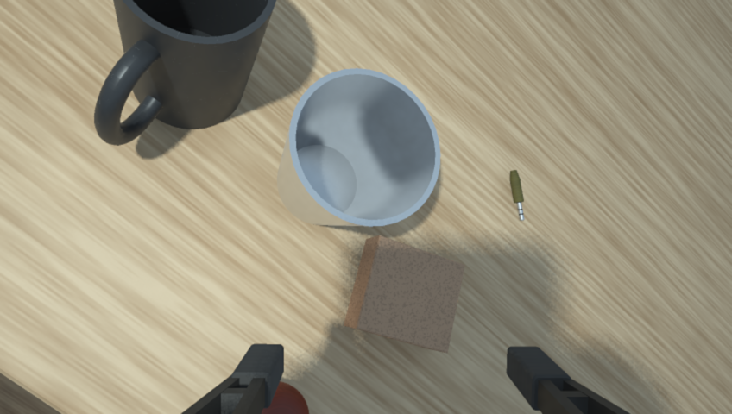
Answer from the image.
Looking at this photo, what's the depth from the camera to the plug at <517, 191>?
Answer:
Around 358 millimeters
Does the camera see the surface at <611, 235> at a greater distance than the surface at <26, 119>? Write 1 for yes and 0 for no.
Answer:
1
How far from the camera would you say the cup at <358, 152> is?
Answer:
Around 300 millimeters
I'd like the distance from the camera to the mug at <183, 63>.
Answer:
Around 201 millimeters
